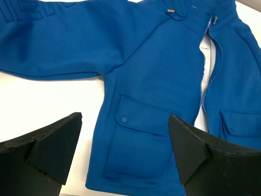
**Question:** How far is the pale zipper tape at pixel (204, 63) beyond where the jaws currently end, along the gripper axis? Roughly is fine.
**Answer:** 29 centimeters

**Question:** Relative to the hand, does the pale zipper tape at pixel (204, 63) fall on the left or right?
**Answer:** right

